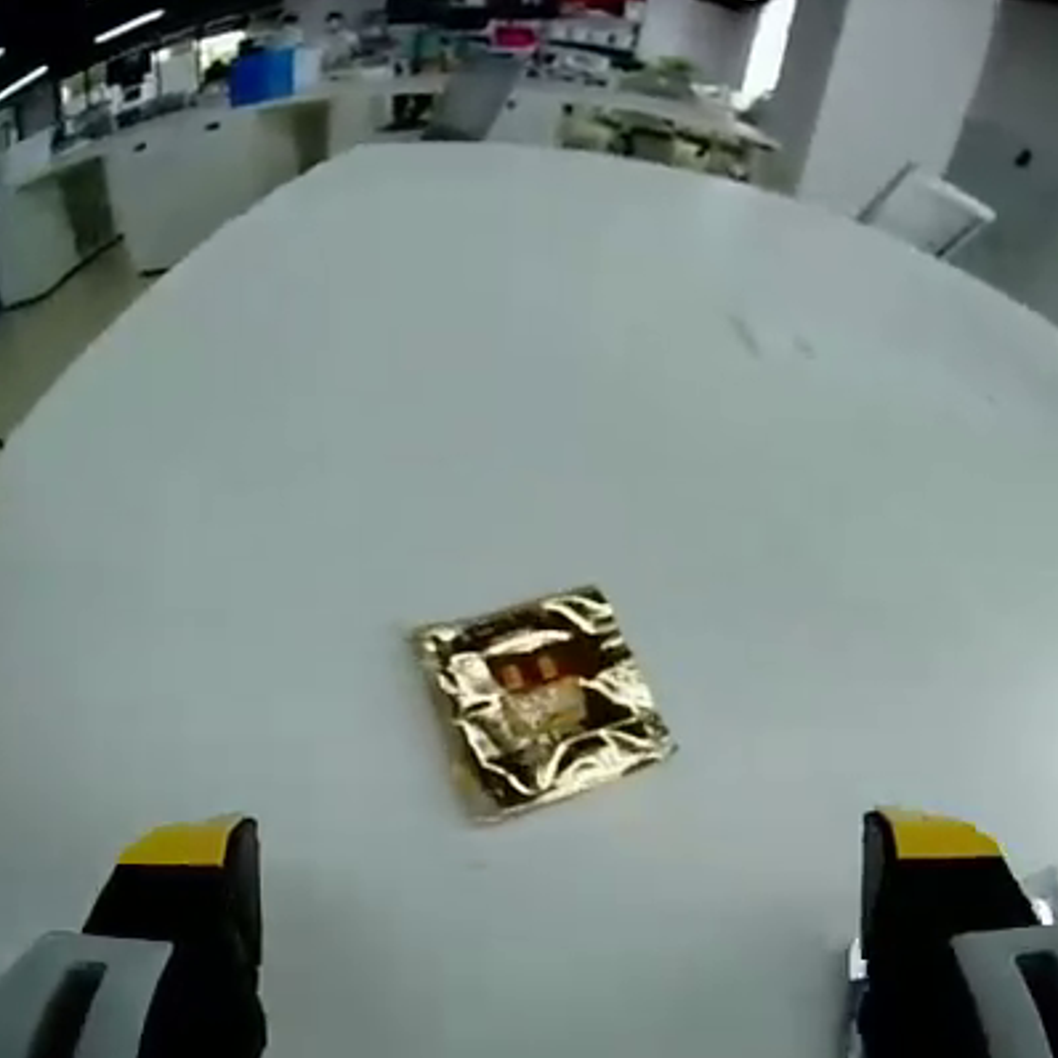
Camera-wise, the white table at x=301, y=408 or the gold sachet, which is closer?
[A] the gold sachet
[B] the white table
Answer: [A] the gold sachet
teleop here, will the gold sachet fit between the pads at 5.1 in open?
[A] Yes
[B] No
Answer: [A] Yes
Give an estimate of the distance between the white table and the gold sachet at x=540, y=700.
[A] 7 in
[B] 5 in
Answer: [A] 7 in
